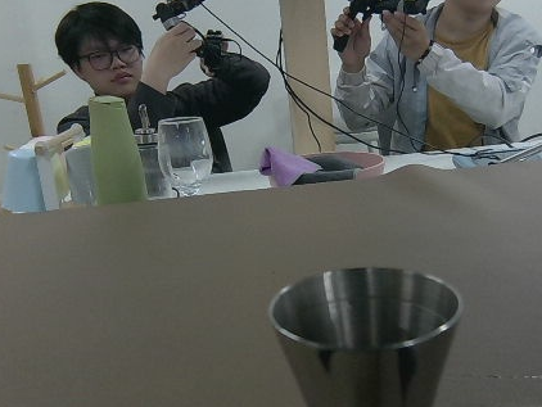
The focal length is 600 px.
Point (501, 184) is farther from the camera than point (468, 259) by nine inches.
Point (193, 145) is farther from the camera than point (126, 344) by eighteen inches.
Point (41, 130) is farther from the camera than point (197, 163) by eleven inches.
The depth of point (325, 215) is twenty-six inches.
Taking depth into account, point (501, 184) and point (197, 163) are sixteen inches apart.
